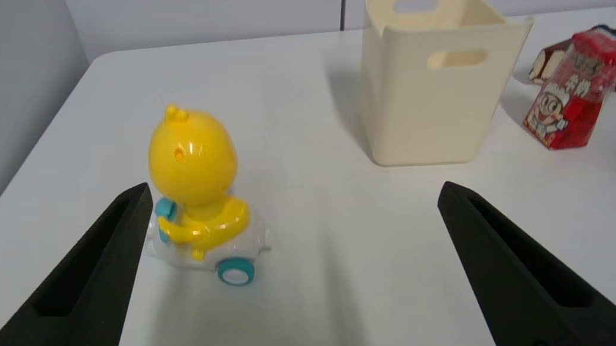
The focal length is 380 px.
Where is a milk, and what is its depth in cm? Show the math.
Position in the image: (567, 94)
Edges: (553, 72), (602, 102)
Span in the image = √((602 - 553)² + (102 - 72)²) = 57 px
Physical span ≈ 4.6 cm
Depth = focal length × physical span / span in the image = 380 × 4.6 / 57 = 30.7 cm
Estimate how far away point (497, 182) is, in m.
0.321
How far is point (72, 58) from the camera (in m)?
0.553
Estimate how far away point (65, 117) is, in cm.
45.3
